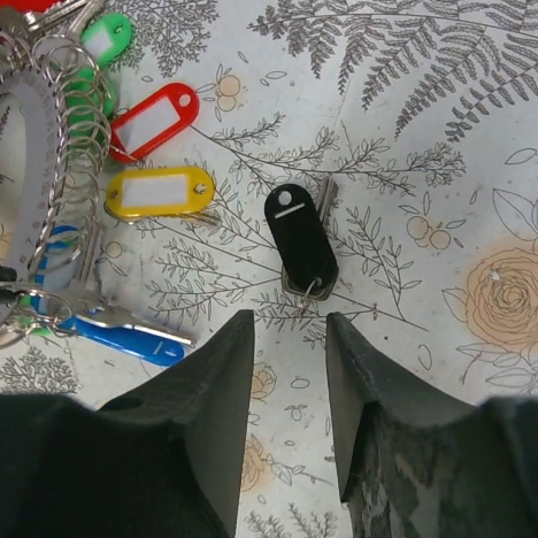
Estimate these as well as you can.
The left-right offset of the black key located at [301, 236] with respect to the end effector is 5mm right.
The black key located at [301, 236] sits 192mm from the camera.
